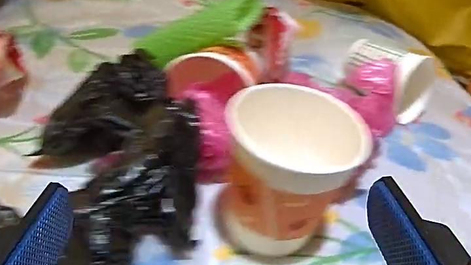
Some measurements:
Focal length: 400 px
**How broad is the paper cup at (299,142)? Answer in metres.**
I'd say 0.058 metres.

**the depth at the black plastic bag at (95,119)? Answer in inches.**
The depth is 8.8 inches.

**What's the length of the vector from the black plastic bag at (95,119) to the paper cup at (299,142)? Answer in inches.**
Straight line: 4.6 inches.

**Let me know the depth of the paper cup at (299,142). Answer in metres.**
0.211 metres from the camera.

